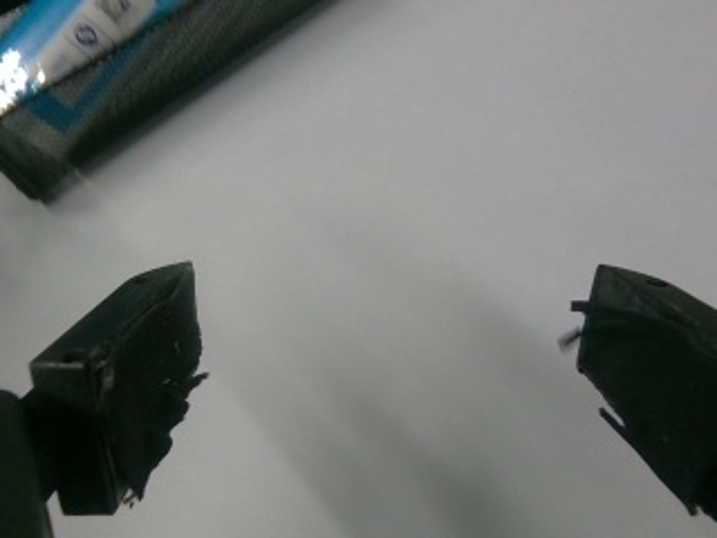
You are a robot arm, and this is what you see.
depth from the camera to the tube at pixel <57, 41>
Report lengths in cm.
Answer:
Depth: 24.4 cm.
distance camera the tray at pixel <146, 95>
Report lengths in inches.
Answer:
About 11.6 in from the camera.
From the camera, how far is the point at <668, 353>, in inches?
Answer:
Maybe 2.9 in.
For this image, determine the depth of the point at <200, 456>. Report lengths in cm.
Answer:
Somewhere near 19.3 cm.
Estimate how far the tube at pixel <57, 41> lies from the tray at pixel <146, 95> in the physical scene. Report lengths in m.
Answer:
Around 0.057 m, point to point.
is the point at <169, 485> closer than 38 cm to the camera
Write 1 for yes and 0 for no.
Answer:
1
